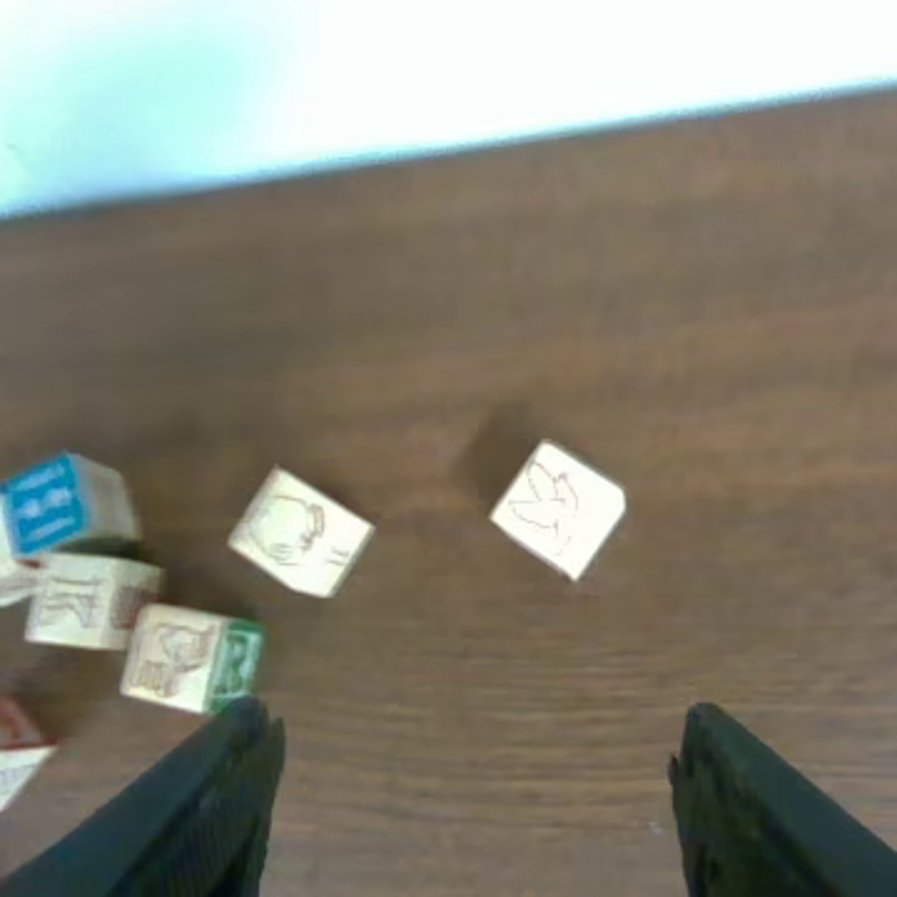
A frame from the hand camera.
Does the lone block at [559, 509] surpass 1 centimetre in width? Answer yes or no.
yes
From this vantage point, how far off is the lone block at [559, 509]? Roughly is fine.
about 10 inches
